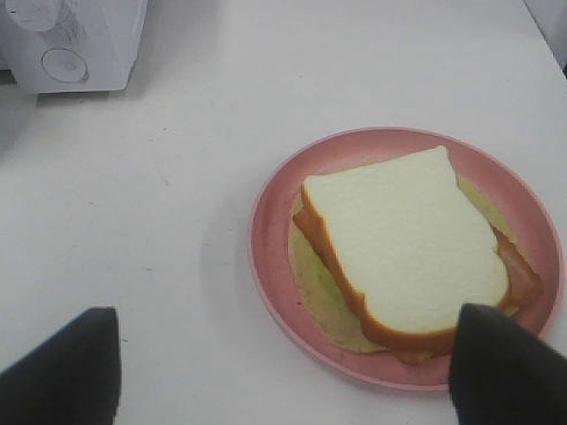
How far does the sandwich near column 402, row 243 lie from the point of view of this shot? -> In this image, the depth of the sandwich near column 402, row 243 is roughly 14.4 inches.
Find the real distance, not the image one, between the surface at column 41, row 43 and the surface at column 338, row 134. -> Measured point to point, the surface at column 41, row 43 and the surface at column 338, row 134 are 9.9 inches apart.
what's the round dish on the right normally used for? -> holding or serving food
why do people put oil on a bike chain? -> oil cuts down friction so the chain runs smoothly and doesn't rust or wear out as fast.
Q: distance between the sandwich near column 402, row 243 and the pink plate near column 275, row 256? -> The sandwich near column 402, row 243 and the pink plate near column 275, row 256 sit about 3.6 inches from each other.
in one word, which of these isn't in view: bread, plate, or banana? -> banana
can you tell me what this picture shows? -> a sandwich on a pink plate sits on a white surface, with part of a grey object with a round knob at the top left and dark gripper fingers at the bottom corners.
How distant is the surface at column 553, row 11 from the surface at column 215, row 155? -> Measured in 3D, the distance from the surface at column 215, row 155 to the surface at column 553, row 11 is 14.1 inches.
